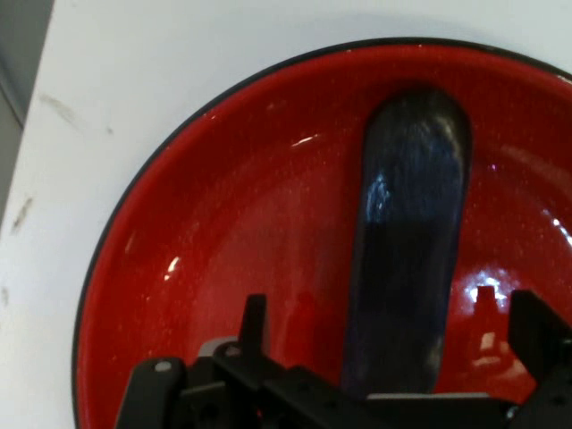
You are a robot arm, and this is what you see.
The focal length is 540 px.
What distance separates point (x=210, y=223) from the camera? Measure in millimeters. 240 millimeters
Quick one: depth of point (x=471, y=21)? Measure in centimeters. 23.3 centimeters
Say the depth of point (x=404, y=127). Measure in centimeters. 20.0 centimeters
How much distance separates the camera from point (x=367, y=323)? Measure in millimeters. 197 millimeters
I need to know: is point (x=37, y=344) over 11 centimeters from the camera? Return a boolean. true
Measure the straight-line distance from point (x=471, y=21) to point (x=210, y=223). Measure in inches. 5.6 inches
